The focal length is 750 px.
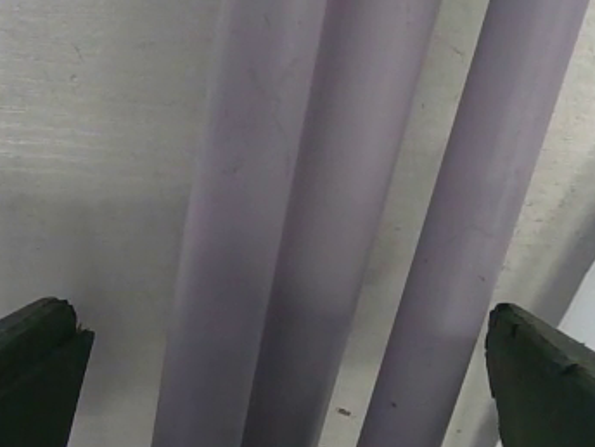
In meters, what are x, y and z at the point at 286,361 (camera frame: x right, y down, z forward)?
(-0.002, 0.022, 0.118)

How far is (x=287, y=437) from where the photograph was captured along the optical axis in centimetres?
12.3

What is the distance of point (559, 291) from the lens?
176mm

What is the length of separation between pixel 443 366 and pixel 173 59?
0.075 m

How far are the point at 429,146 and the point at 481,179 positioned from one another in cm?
5.2

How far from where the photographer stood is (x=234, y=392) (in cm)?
10.7

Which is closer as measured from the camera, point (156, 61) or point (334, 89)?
point (334, 89)

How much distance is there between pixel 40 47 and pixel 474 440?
0.135 m

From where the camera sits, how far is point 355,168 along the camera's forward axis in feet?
0.360

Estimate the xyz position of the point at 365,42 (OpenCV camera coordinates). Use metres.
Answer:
(0.009, -0.025, 0.103)

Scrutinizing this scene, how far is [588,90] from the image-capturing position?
0.160 m

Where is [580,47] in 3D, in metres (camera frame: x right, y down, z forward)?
(0.059, -0.037, 0.157)

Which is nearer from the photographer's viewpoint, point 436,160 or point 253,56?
point 253,56

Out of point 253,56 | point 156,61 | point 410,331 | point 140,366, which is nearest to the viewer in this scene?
point 253,56

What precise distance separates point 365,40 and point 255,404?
0.192ft

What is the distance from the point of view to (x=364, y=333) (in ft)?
0.558

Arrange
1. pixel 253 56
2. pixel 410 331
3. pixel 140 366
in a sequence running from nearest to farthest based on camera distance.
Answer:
pixel 253 56, pixel 410 331, pixel 140 366

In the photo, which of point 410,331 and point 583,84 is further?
point 583,84

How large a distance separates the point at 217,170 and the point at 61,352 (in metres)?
0.058

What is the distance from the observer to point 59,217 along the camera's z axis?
149 millimetres

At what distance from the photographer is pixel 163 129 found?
146mm

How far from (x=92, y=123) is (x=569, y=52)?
0.087m

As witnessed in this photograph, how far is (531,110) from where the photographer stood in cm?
10.4
